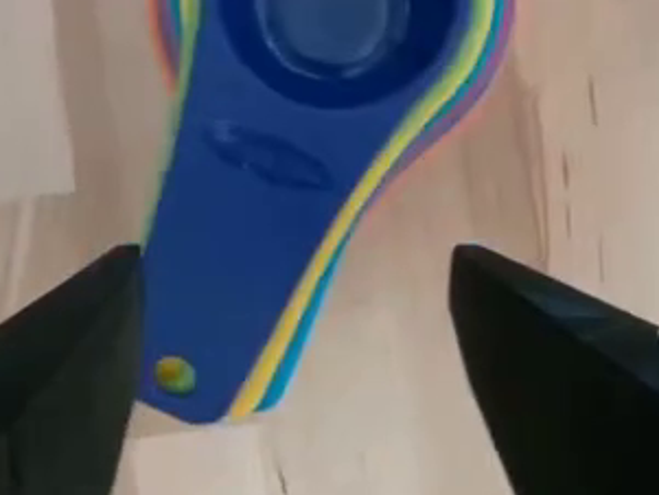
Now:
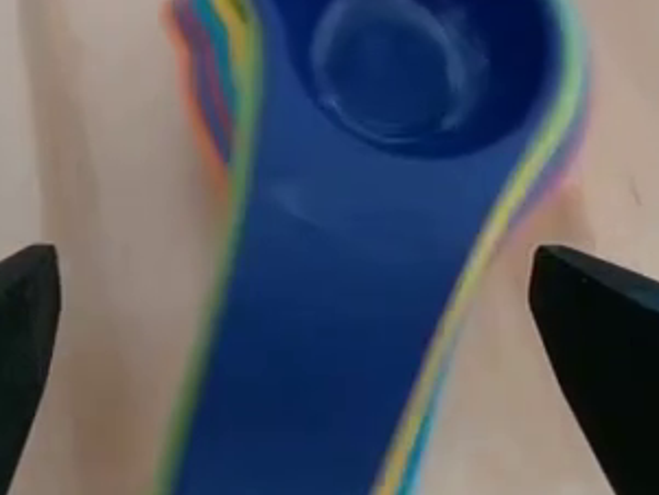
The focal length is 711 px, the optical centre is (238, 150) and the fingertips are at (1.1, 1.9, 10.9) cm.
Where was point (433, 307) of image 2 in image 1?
[316, 232]
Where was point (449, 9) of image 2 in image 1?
out of view
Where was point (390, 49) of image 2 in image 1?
out of view
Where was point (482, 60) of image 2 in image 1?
[406, 5]
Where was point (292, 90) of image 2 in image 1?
[218, 42]
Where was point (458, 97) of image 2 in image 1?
[383, 36]
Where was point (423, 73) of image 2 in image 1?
[357, 10]
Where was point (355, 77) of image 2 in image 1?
[292, 17]
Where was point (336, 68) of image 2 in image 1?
[274, 10]
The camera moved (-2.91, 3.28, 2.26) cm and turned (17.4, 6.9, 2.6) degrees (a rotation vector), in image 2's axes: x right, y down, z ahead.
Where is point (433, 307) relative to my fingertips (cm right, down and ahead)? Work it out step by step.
Match in image 1: (316, 232)
Lens distortion: small
With the camera's turn undone = (316, 232) rotated by (-17.4, -6.9, -2.6) degrees = (242, 463)
Shift in x = 242 - 433 = -191 px
Pixels from centre = 242 - 238 = 4 px
Depth = (focal length * move right - pixels from centre * move ahead) / shift = (711 * (-2.91) - 4 * 2.26) / (-191) = (-2069.01 - 9.04) / (-191) = -2078.05 / (-191) = 10.9 cm
Right of the camera = (x - centre x) * depth / focal length = (433 - 238) * 10.9 / 711 = 3.0 cm
Down from the camera = (y - centre y) * depth / focal length = (307 - 150) * 10.9 / 711 = 2.4 cm
Offset = (right, down, depth) - fingertips = (3.0, 2.4, 10.9) - (1.1, 1.9, 10.9) = (1.9, 0.5, 0.0) cm
If I closed now, would that point be between the fingertips? yes
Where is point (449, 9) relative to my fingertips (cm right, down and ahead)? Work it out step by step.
Match in image 1: out of view, so can't triangulate
Estimated depth ≈ 13.3 cm
Right of the camera = (x - centre x) * depth / focal length = (449 - 238) * 13.3 / 711 = 3.9 cm
Down from the camera = (y - centre y) * depth / focal length = (9 - 150) * 13.3 / 711 = -2.6 cm
Offset = (right, down, depth) - fingertips = (3.9, -2.6, 13.3) - (1.1, 1.9, 10.9) = (2.8, -4.5, 2.4) cm
If I closed now, would that point be between the fingertips? no
